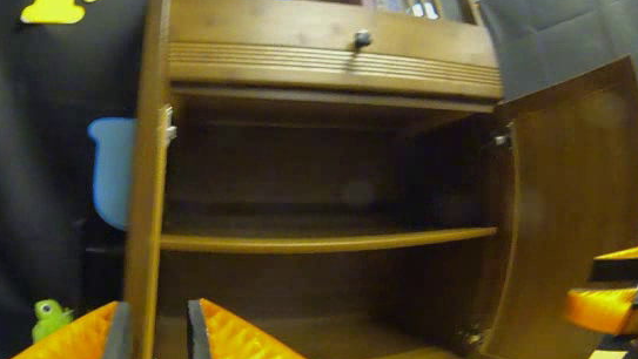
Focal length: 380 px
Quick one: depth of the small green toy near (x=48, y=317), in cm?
43.6
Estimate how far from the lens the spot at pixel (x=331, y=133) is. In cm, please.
81.8
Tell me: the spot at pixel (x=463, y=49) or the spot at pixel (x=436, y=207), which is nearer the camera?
spot at pixel (x=463, y=49)
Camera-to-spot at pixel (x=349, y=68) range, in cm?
51.8
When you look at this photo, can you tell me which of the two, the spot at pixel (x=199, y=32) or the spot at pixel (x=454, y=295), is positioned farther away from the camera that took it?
spot at pixel (x=454, y=295)
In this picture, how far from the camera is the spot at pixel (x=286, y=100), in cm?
51.0
